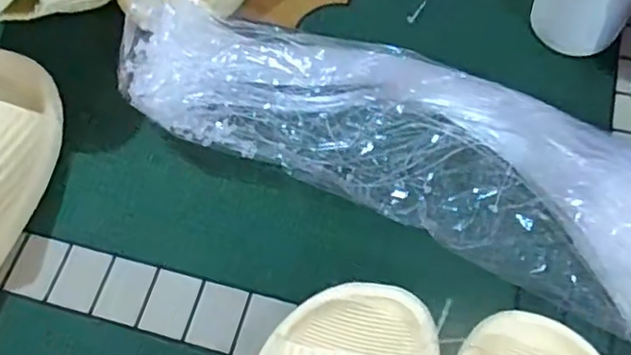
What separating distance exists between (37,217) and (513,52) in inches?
14.08

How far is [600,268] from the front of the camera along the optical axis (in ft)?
1.200

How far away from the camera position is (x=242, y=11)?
0.489 m

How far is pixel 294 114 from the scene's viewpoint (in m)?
0.418

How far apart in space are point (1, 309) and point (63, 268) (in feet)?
0.140

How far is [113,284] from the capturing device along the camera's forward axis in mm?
397

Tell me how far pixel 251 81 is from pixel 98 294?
167 mm

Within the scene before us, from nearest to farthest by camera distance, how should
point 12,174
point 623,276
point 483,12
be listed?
point 623,276 < point 12,174 < point 483,12

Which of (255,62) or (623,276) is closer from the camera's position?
(623,276)

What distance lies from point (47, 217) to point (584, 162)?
1.151 ft

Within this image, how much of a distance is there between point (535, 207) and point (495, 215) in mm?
24

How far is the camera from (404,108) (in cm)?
42.0

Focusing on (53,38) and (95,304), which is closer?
(95,304)

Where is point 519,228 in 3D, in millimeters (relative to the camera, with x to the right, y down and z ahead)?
(127, 32, 387)

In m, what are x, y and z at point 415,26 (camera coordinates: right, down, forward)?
(0.075, -0.114, 0.475)

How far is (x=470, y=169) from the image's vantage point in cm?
40.3

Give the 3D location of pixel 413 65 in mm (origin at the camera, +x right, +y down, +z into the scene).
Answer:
(69, -78, 443)

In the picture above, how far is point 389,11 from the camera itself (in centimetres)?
48.3

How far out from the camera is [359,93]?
0.428 metres

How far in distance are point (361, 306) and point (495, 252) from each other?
0.093 meters

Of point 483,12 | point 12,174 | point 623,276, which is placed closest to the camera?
point 623,276

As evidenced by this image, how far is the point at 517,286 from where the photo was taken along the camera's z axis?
38.2 centimetres
